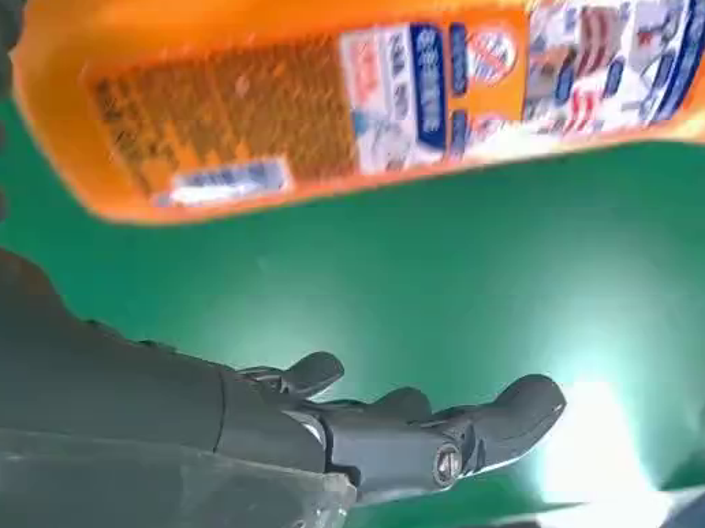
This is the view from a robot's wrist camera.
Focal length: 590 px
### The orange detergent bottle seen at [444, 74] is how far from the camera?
The depth is 15 centimeters.

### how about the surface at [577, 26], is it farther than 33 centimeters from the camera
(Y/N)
N

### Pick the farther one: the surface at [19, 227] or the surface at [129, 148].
The surface at [19, 227] is further away.

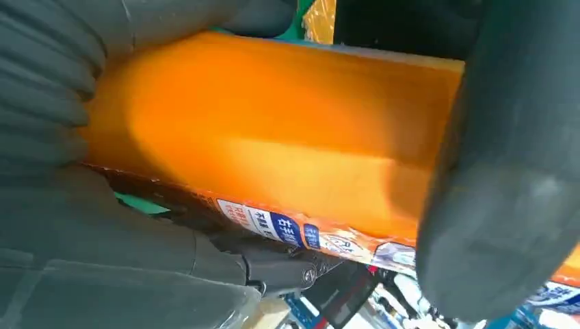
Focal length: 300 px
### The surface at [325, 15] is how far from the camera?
The depth is 38 centimeters.

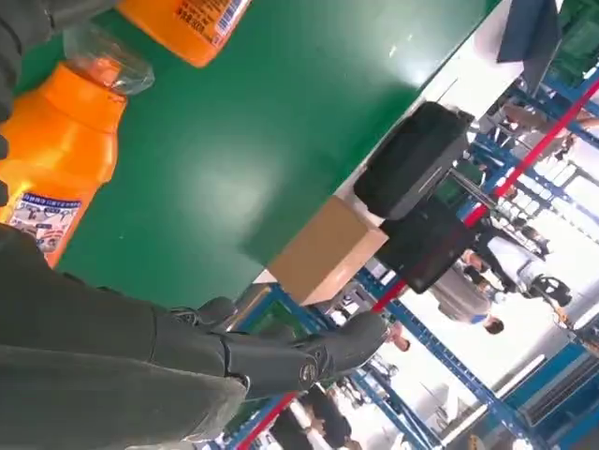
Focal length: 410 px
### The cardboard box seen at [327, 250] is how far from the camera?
The depth is 81 centimeters.

